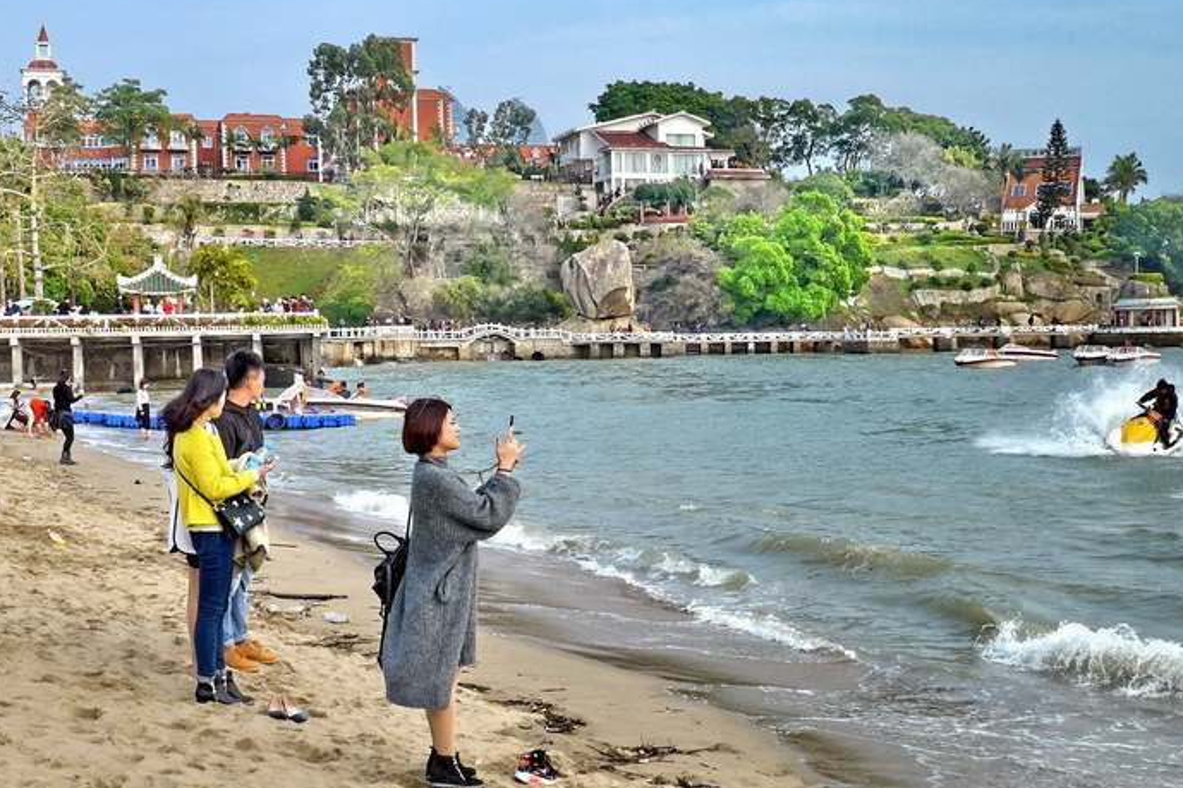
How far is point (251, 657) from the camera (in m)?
8.586
